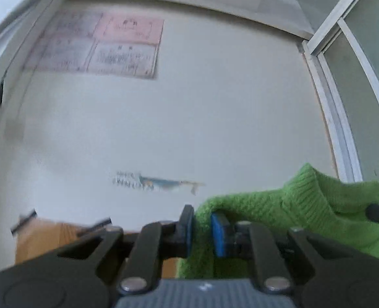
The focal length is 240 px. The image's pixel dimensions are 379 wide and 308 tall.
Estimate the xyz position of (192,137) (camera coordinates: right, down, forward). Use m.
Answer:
(0.008, -0.054, 0.791)

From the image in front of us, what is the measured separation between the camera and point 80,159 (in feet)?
2.248

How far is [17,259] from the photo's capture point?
51.2 cm

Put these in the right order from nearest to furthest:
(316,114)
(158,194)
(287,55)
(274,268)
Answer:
(274,268) → (158,194) → (316,114) → (287,55)

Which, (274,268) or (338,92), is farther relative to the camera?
(338,92)

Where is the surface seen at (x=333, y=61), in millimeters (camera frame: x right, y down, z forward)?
(742, -484, 1026)

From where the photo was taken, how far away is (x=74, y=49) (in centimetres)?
87.8

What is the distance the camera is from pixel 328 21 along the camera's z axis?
102.9cm

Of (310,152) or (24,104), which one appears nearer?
(24,104)

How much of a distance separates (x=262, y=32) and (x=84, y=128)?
3.463ft

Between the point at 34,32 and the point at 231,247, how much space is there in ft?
4.003

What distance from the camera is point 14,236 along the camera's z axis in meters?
0.538

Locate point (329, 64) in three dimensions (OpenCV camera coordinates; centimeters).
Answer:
(72.9, -47.6, 105.9)

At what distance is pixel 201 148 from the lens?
30.65 inches

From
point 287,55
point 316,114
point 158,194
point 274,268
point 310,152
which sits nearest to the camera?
point 274,268

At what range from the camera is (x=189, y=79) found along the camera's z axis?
90.7 centimetres

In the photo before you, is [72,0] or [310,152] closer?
[310,152]

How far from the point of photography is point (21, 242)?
0.537 m

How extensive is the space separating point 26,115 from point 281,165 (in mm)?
926

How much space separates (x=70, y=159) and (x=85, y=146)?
0.064 metres

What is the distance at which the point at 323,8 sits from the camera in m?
1.186

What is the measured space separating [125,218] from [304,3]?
5.975ft

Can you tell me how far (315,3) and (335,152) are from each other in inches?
45.08
